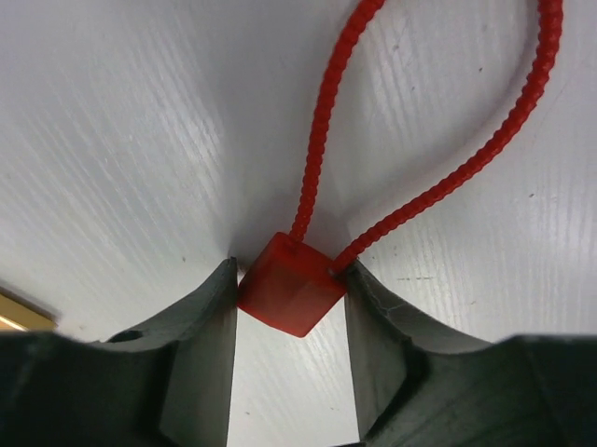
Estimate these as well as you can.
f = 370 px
How far away from the viewer does the spot at (256, 157) sit? Reply in plain English. -> The z-distance from the camera to the spot at (256, 157) is 4.9 inches.
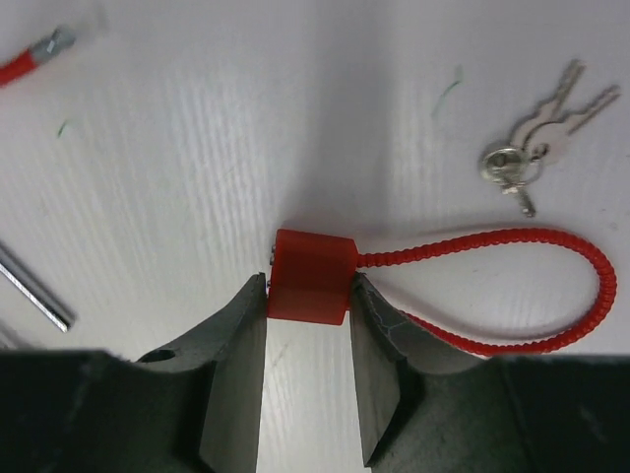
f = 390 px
How far away from the viewer does the spot at (320, 59) sit? Reply in plain English. -> The z-distance from the camera to the spot at (320, 59) is 4.8 inches.
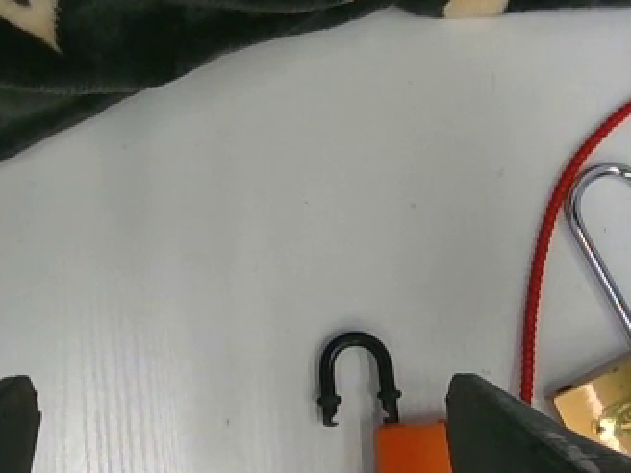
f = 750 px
How far away from the viewer does the spot at (306, 341) sit? Reply in plain English. -> The z-distance from the camera to the spot at (306, 341) is 13.1 inches.
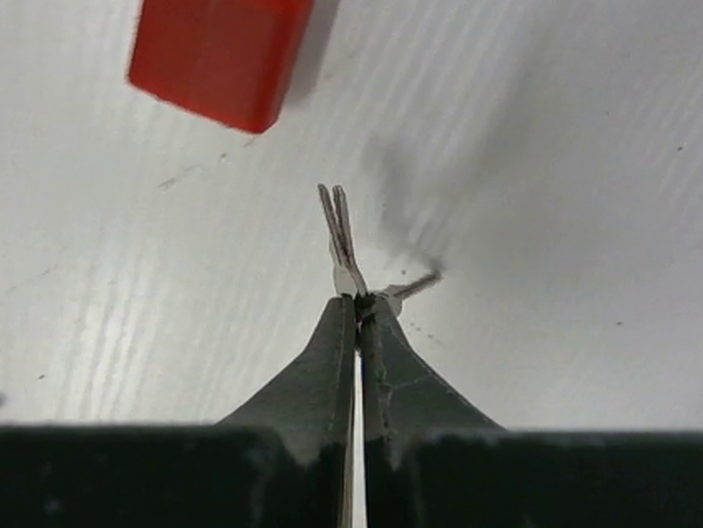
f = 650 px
How far away from the viewer does the spot at (148, 209) sit? Reply in plain English. -> The z-distance from the camera to the spot at (148, 209) is 7.1 inches.
